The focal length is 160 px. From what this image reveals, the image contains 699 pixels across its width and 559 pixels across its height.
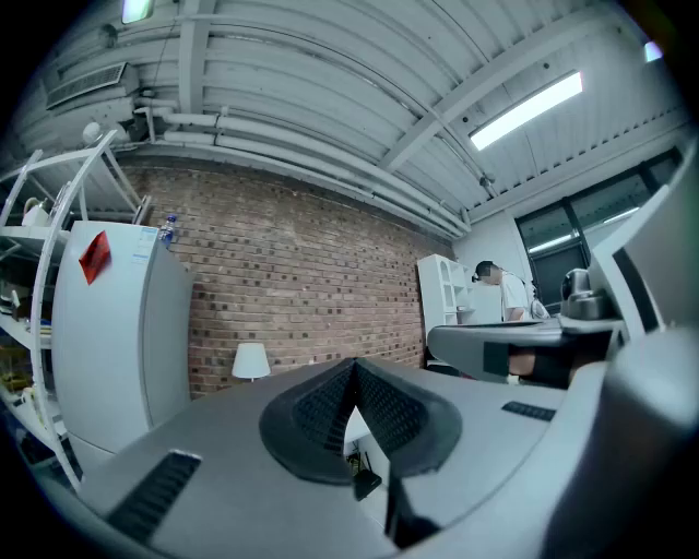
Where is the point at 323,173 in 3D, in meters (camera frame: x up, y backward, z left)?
(0.958, -1.349, 0.256)

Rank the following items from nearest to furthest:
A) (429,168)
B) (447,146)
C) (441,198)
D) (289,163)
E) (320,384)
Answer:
(320,384) < (289,163) < (447,146) < (429,168) < (441,198)

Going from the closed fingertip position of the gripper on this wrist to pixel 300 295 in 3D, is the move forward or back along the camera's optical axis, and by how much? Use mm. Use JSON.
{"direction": "forward", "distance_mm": 1078}

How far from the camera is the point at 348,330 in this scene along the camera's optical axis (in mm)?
1320

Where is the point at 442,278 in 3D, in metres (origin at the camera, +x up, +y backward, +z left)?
(-0.007, -1.761, -1.037)

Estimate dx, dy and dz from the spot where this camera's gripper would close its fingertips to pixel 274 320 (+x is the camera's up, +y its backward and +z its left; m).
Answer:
(-0.233, -0.941, 0.533)

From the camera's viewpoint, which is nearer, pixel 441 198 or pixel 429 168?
pixel 429 168

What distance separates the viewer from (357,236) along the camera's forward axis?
160.5 cm

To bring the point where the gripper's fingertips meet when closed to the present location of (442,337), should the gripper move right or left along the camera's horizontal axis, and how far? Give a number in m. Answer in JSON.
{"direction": "right", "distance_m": 0.063}

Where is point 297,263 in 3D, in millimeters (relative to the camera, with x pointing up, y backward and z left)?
(112, -1229, 416)

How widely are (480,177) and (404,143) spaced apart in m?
1.316

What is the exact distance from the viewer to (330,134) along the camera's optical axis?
1.295m

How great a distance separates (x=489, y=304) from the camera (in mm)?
1964

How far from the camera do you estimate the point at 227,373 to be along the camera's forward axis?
81.0 cm

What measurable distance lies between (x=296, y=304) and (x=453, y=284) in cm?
176.5

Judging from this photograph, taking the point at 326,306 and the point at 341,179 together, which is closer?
the point at 326,306

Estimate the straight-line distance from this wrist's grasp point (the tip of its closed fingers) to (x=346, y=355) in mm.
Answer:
1279

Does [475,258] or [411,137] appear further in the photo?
[475,258]

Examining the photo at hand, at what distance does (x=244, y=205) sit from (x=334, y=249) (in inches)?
32.44

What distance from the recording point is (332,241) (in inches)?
56.53

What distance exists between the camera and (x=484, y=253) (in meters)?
2.210

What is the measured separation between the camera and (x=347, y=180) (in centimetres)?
146.9

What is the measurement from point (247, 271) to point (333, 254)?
0.695 metres

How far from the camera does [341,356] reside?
1229 mm

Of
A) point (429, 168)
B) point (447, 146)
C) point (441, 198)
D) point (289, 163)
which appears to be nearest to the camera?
point (289, 163)

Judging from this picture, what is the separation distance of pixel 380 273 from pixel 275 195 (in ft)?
3.939

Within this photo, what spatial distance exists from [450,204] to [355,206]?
170.3cm
